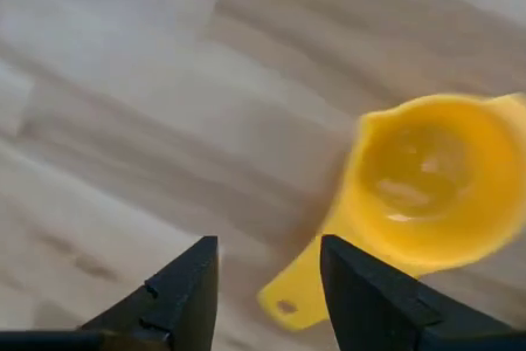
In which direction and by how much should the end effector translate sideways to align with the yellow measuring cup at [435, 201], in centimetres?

Right: 9 cm

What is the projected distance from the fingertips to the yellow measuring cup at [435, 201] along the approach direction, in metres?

0.08 m

